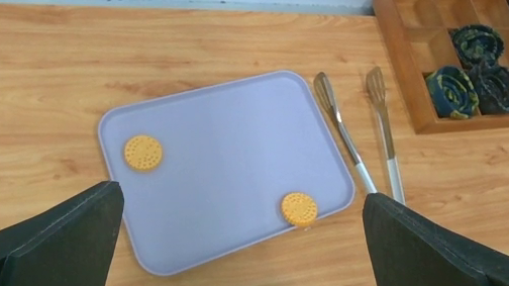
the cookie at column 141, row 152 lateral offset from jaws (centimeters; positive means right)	-13.1
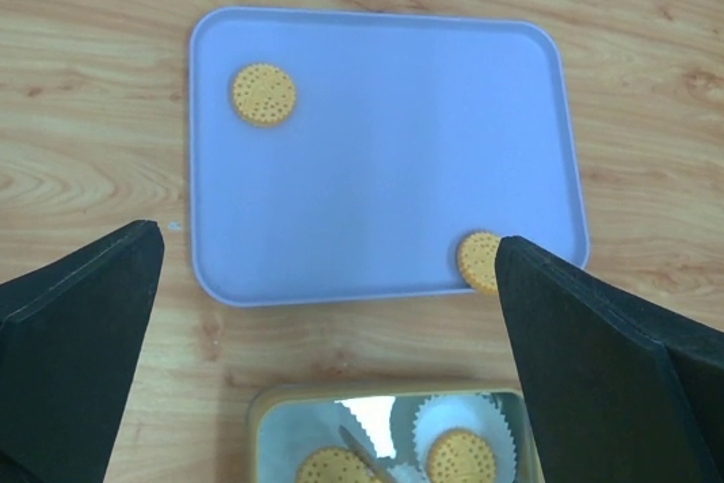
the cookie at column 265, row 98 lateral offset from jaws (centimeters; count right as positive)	-5.1
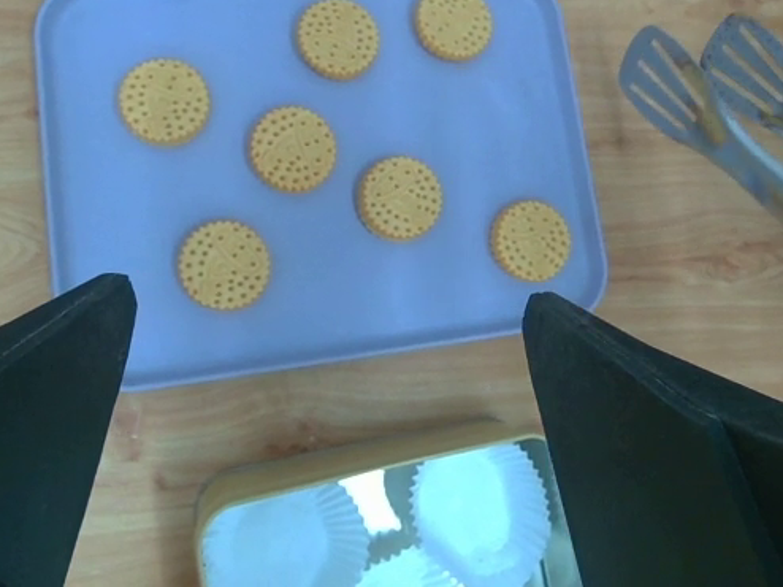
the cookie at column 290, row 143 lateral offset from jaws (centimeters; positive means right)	-2.4
